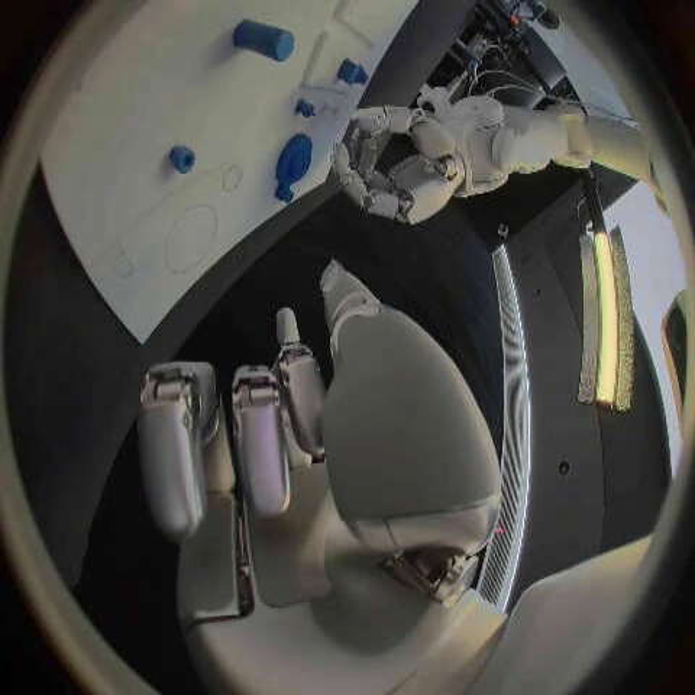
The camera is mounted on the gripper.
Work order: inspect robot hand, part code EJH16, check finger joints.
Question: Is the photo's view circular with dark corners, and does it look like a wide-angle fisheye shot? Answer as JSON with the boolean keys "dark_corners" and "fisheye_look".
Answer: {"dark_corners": true, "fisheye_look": true}

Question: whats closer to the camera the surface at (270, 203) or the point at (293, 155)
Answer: The point at (293, 155)

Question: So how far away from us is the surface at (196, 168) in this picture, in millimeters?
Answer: About 102 millimetres

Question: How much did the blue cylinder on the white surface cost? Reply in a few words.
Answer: Can't tell from the photo.

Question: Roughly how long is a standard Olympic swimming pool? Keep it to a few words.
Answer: 50 metres

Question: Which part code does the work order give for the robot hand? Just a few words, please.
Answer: EJH16

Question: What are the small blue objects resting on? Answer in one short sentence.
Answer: They are on a white board or tabletop.

